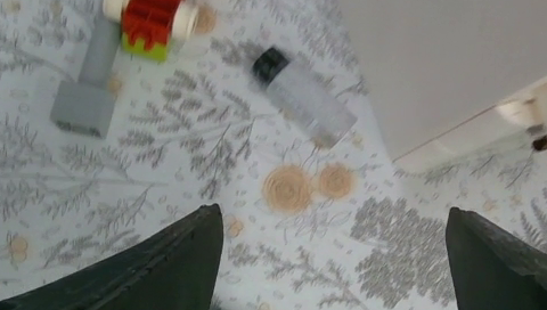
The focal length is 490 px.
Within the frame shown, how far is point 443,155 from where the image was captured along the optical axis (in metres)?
0.351

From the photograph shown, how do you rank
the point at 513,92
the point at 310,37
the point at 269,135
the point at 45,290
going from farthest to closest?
the point at 310,37 → the point at 269,135 → the point at 513,92 → the point at 45,290

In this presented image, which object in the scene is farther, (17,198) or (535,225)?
(535,225)

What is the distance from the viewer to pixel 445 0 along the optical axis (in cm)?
29.5

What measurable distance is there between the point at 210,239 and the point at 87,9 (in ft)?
1.069

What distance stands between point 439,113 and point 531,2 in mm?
112

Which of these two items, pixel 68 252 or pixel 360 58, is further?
pixel 360 58

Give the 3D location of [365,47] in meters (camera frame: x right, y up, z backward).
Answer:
(0.079, 0.092, -0.412)

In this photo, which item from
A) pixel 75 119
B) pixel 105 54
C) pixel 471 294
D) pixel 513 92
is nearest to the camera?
pixel 471 294

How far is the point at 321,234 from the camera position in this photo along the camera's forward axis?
0.394 m

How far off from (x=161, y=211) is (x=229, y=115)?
9.2 cm

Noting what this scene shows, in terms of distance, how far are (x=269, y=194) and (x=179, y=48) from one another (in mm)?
139

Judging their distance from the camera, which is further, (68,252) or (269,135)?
(269,135)

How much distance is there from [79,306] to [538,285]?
7.5 centimetres

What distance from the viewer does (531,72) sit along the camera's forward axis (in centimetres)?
24.0

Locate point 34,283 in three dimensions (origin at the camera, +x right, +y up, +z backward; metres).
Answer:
(-0.159, -0.087, -0.354)

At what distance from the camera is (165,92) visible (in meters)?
0.400

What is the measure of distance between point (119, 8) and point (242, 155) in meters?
0.137

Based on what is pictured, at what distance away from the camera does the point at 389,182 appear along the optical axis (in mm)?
414

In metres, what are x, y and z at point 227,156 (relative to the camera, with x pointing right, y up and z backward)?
(-0.035, -0.001, -0.396)

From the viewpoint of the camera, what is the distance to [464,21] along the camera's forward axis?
28.1 cm

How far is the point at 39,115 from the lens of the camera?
0.381 meters

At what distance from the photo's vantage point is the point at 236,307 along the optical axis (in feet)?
1.218
